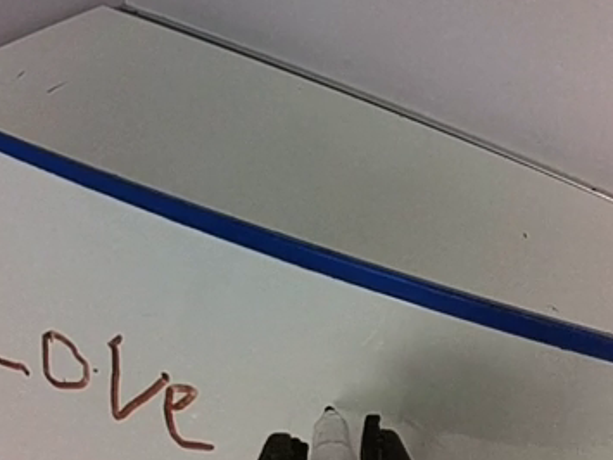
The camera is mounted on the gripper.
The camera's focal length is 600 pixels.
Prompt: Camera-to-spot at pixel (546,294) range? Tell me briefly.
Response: Roughly 41.9 centimeters.

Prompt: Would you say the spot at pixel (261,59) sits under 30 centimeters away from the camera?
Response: no

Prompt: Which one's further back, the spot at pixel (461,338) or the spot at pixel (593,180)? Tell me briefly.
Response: the spot at pixel (593,180)

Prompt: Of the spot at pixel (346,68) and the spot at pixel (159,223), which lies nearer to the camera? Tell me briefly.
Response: Looks like the spot at pixel (159,223).

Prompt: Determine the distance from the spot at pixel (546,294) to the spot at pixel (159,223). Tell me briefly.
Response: They're about 34.4 centimeters apart.

